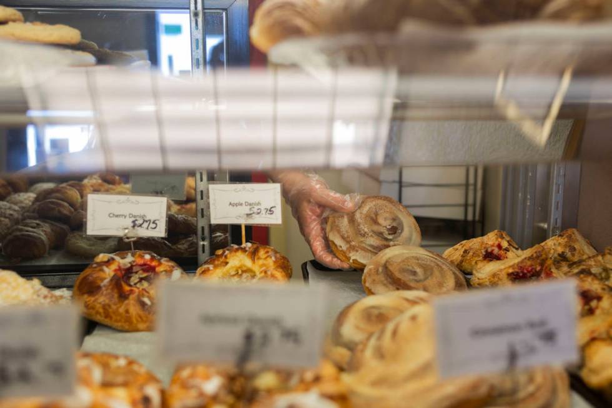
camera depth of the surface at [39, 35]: 60 centimetres
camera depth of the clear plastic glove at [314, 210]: 88 centimetres
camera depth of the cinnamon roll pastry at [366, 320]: 62 centimetres
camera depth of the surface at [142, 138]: 57 centimetres
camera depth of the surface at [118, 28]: 84 centimetres
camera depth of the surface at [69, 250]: 87 centimetres
